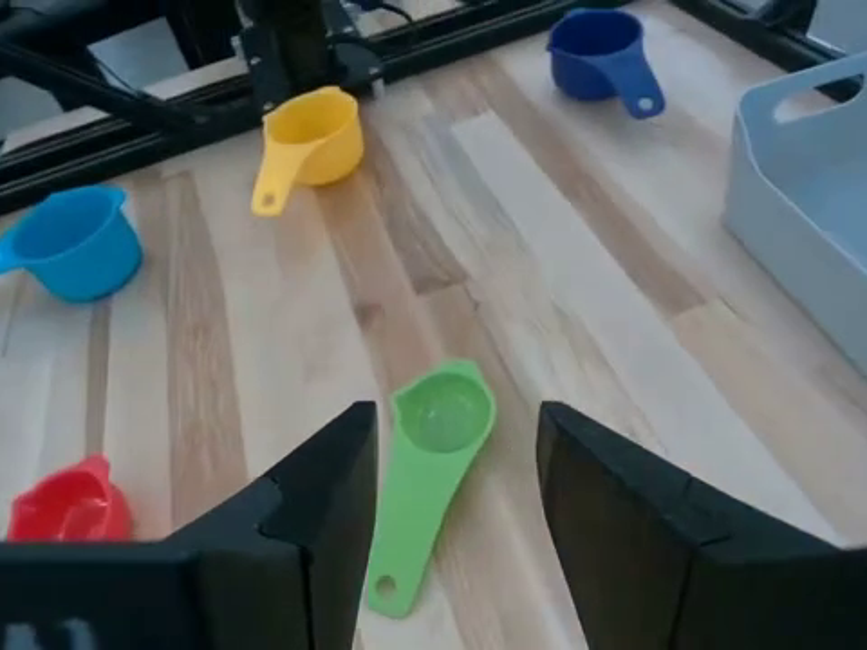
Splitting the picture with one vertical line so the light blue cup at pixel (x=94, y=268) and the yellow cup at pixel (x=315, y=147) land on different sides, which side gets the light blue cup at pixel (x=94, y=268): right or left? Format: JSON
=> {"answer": "left"}
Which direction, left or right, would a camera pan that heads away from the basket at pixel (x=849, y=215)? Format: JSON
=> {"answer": "left"}
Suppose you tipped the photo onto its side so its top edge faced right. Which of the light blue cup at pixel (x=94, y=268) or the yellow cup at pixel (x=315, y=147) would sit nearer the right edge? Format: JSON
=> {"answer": "the yellow cup"}
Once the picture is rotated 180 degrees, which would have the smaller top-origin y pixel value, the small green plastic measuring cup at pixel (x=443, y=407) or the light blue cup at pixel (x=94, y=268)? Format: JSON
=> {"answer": "the small green plastic measuring cup"}
